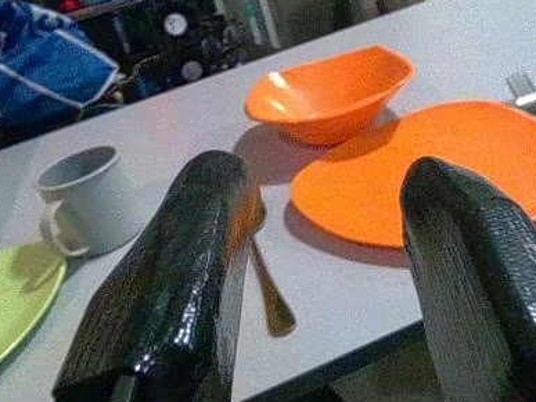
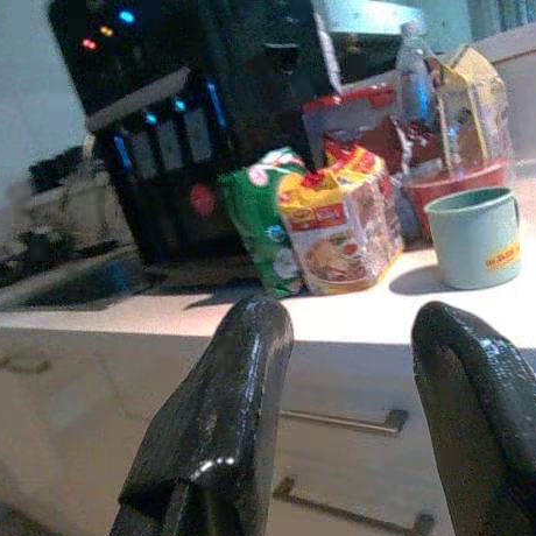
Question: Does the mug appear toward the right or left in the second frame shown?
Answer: Right.

